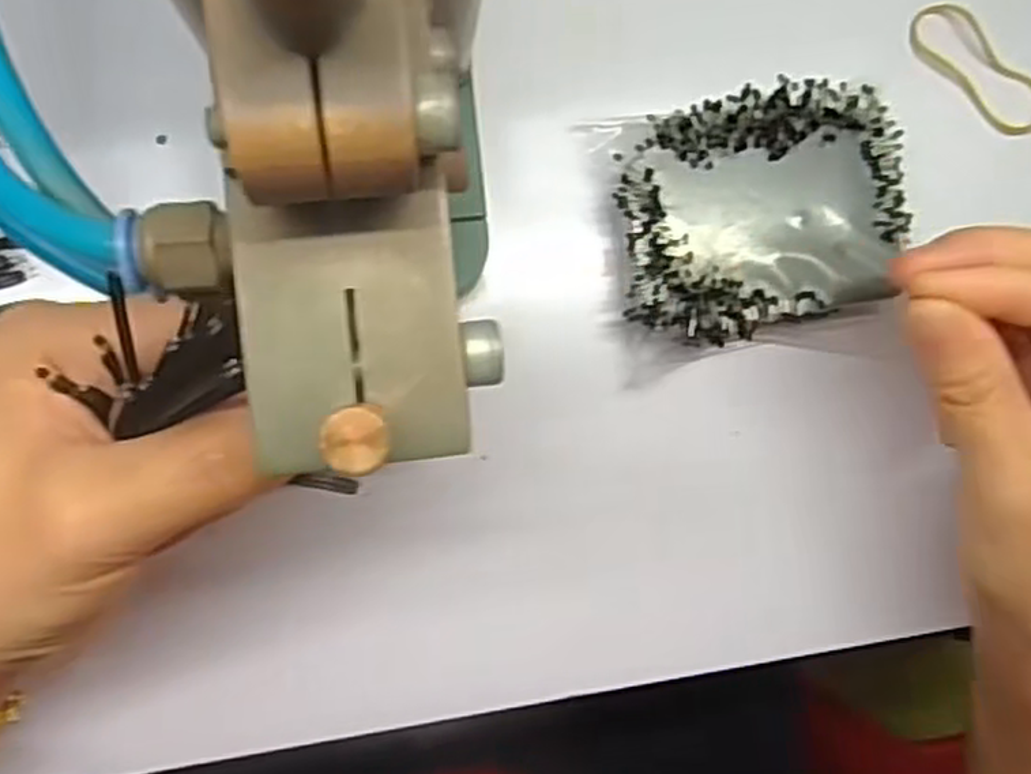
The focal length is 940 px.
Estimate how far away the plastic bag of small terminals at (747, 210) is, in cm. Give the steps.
Endpoints: (608, 256), (905, 180)
Physical span ~ 9.5 cm
Apparent span = sqrt((905 - 608)**2 + (256 - 180)**2) = 307 px
Distance from the camera = focal length * physical span / apparent span = 940 * 9.5 / 307 = 29.1 cm
